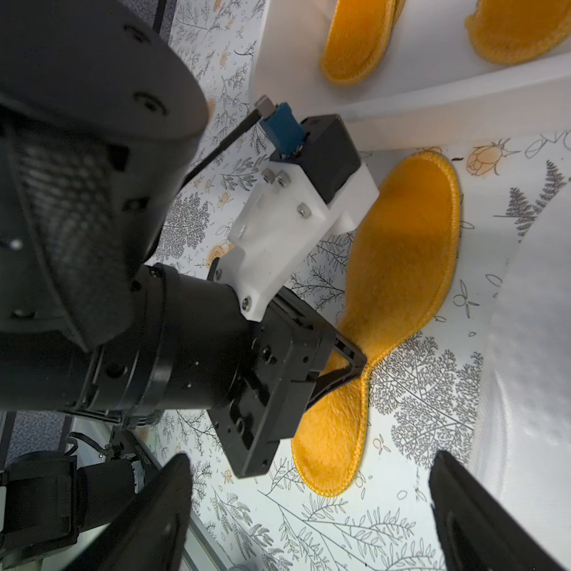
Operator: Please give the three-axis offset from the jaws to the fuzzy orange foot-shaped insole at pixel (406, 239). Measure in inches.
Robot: right 2.5 / up 0.8 / forward 5.4
